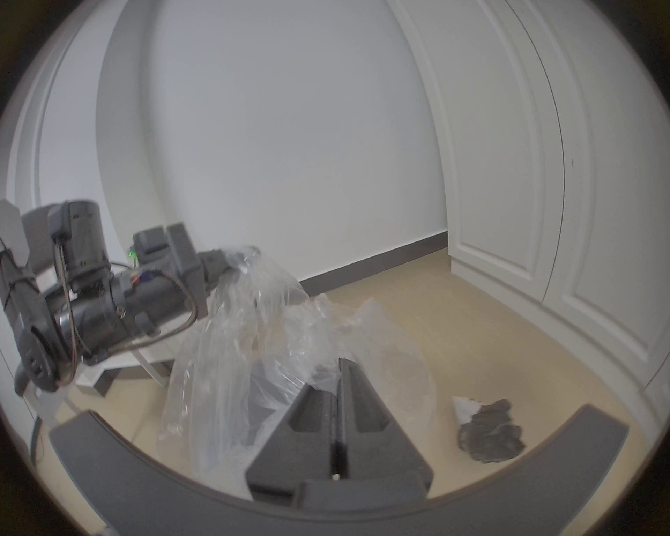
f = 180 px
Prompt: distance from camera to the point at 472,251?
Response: I'd estimate 0.524 meters.

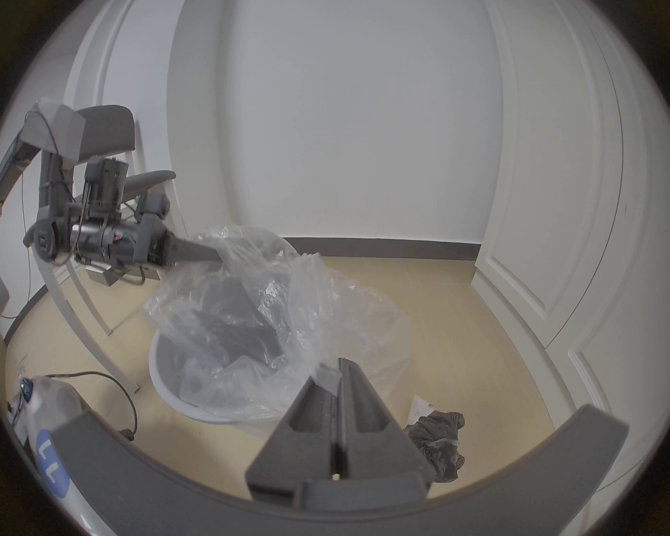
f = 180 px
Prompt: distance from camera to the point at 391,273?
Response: I'd estimate 0.714 meters.

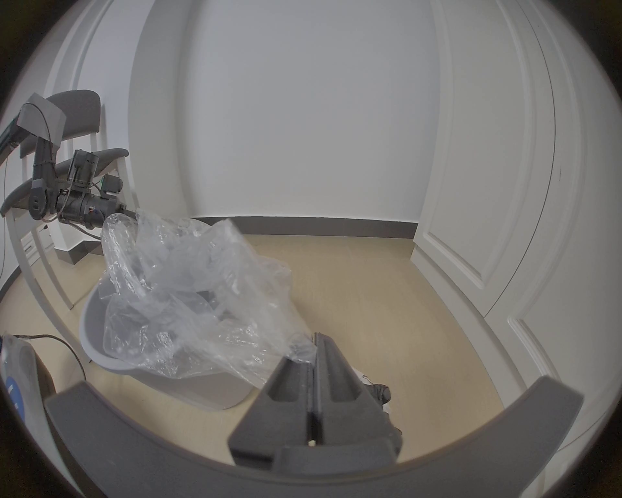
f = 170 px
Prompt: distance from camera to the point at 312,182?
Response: I'd estimate 0.699 meters.

